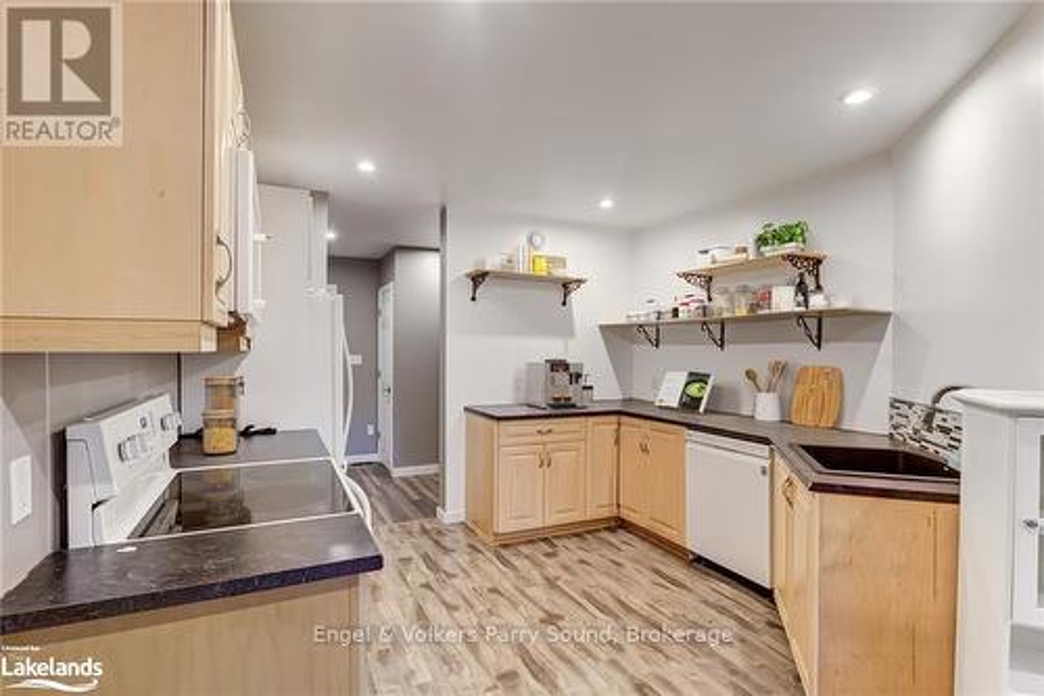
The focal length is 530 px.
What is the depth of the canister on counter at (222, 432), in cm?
232.4
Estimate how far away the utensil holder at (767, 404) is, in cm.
341.2
